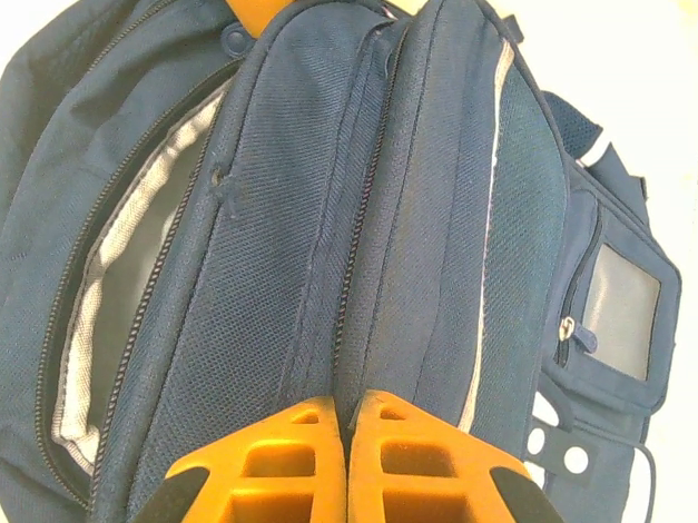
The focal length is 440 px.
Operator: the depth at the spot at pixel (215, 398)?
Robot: 0.102m
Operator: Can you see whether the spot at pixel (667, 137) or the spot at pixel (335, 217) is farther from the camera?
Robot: the spot at pixel (667, 137)
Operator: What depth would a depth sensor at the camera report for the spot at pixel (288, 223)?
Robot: 0.112m
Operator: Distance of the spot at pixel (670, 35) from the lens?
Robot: 0.473m
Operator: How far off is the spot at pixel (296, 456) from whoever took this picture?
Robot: 0.072m
